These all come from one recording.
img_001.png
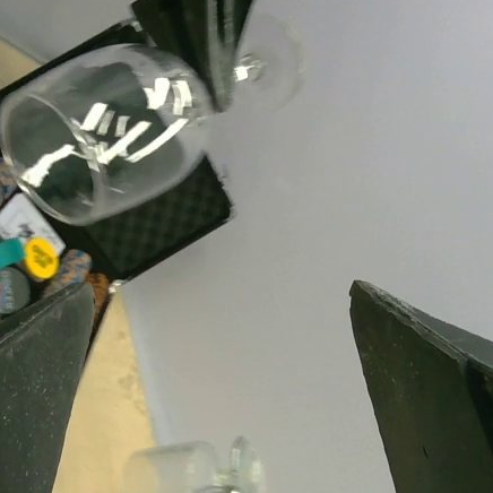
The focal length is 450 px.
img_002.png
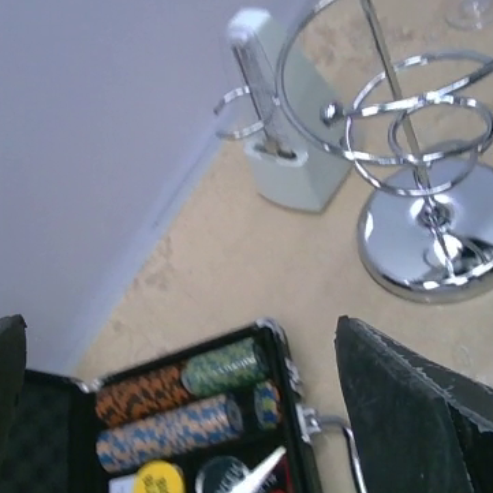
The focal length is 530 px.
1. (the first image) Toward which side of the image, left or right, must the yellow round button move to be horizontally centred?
right
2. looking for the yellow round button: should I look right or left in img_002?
left
